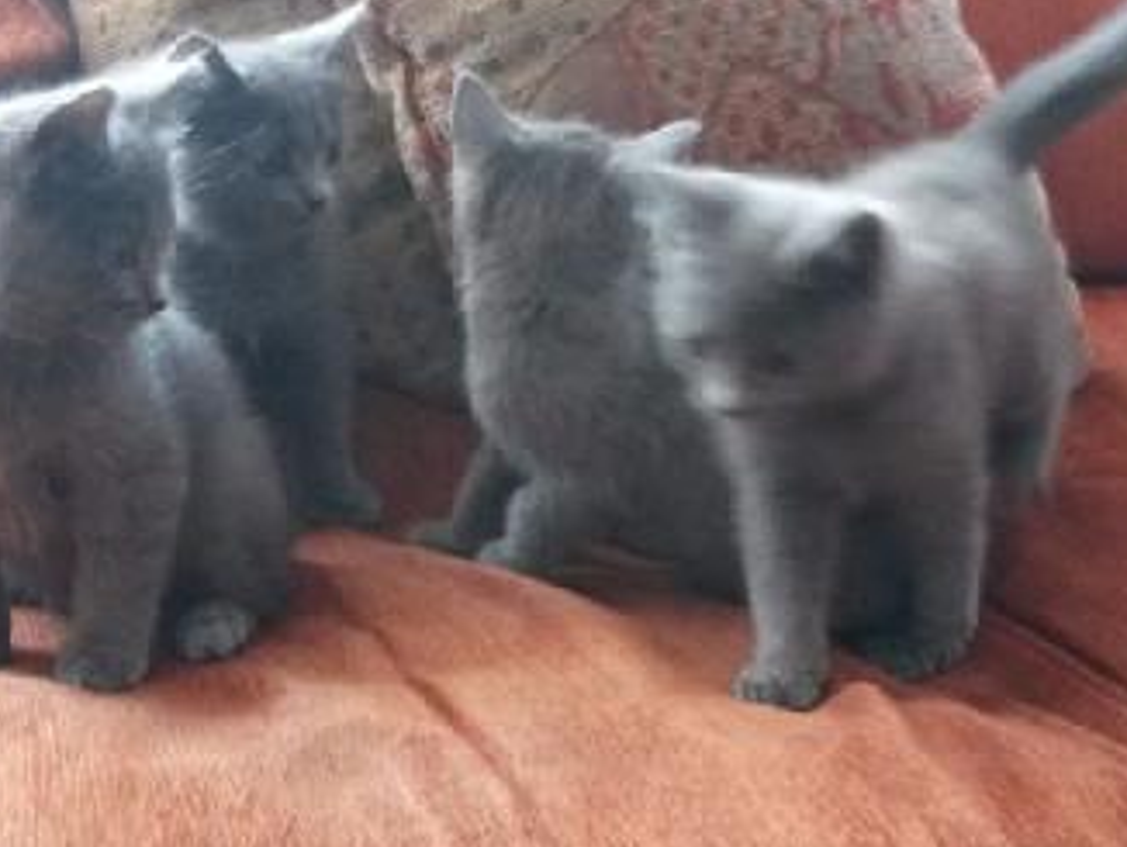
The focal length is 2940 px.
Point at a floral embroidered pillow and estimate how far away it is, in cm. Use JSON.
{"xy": [686, 15], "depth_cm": 121.2}
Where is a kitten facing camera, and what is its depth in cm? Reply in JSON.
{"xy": [897, 337], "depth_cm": 107.1}
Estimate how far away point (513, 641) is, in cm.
108.0
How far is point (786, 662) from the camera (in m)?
1.067
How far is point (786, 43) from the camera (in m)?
1.216
